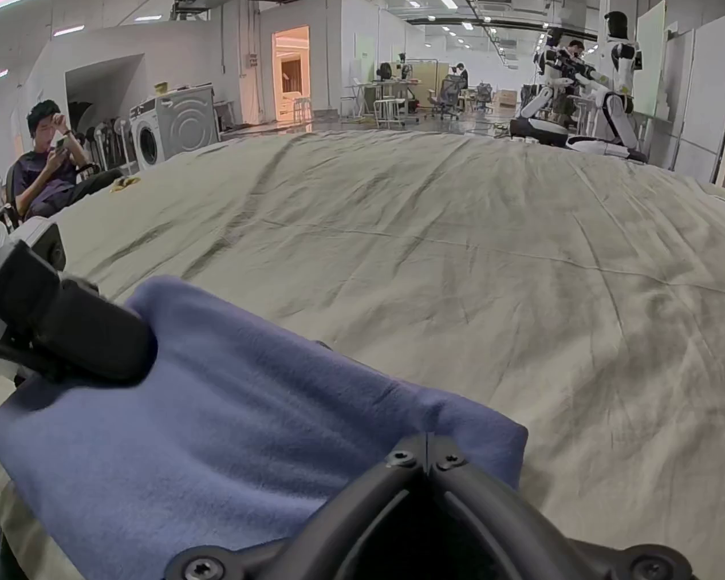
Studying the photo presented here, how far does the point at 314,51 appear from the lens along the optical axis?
5648mm

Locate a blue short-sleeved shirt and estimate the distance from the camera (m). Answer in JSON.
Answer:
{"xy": [235, 441], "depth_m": 0.121}

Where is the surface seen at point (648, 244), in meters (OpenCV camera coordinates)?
(0.312, -0.055, 0.260)

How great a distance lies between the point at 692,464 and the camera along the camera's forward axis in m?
0.084

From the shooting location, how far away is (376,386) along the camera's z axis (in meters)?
0.125

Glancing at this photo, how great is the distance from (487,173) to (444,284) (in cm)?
33.3

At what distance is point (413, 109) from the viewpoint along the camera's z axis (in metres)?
5.525

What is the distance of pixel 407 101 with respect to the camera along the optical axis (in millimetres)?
5291

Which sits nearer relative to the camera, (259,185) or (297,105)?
(259,185)

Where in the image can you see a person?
(46,169)

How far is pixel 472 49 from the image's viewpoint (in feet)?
17.228

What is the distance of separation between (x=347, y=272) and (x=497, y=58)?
285.79 inches

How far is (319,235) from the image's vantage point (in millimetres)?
308

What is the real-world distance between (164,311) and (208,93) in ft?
9.581

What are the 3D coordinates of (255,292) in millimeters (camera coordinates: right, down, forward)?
(-81, 1, 240)

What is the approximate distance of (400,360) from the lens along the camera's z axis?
6.84 inches

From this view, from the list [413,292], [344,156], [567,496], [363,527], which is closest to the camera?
[363,527]

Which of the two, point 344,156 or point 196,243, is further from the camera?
point 344,156

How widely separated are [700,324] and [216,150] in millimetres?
1197
